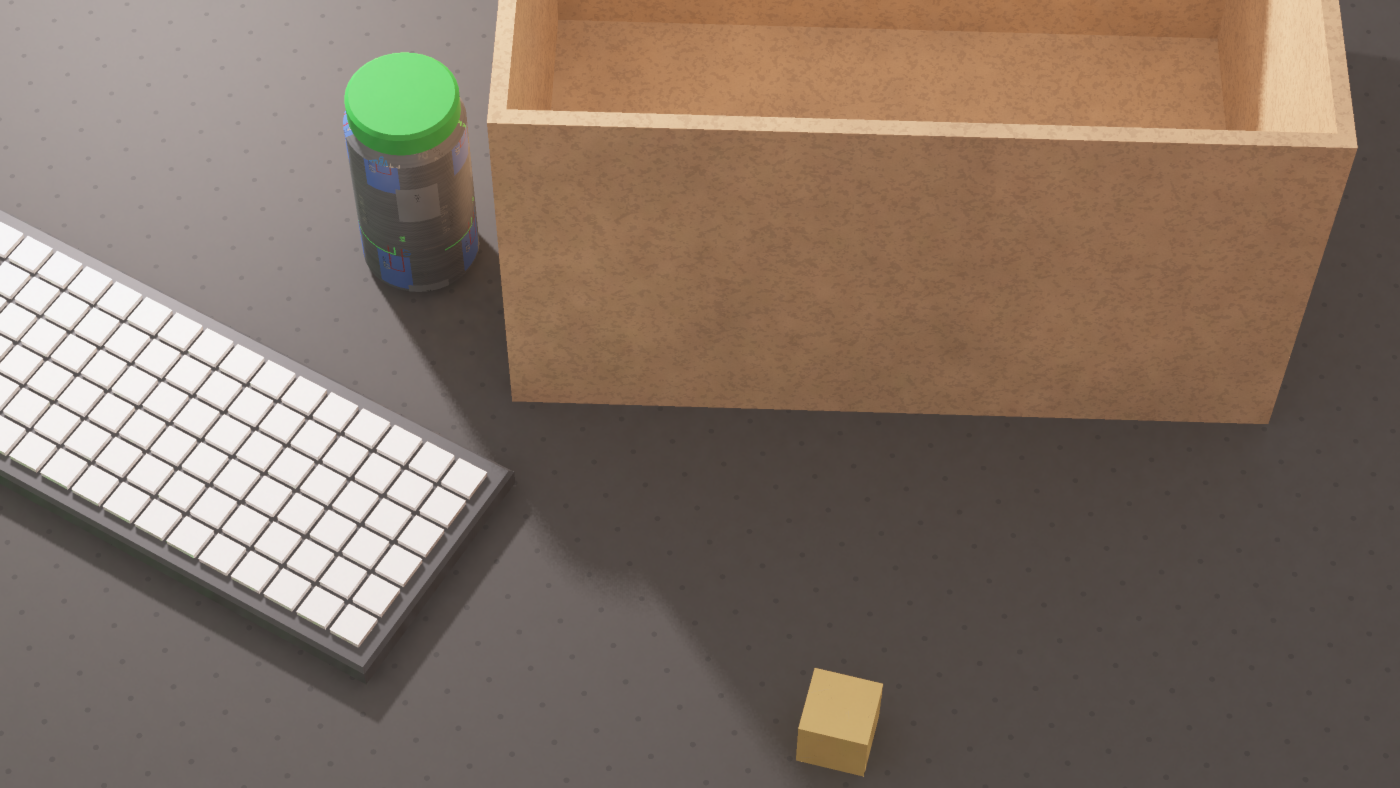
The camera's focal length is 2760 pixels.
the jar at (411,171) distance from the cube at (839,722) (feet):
1.1
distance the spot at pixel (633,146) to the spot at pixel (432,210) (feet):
0.6
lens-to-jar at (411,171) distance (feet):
4.4
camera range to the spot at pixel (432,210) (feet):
4.5
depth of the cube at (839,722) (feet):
4.1
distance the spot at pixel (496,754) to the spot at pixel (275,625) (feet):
0.4
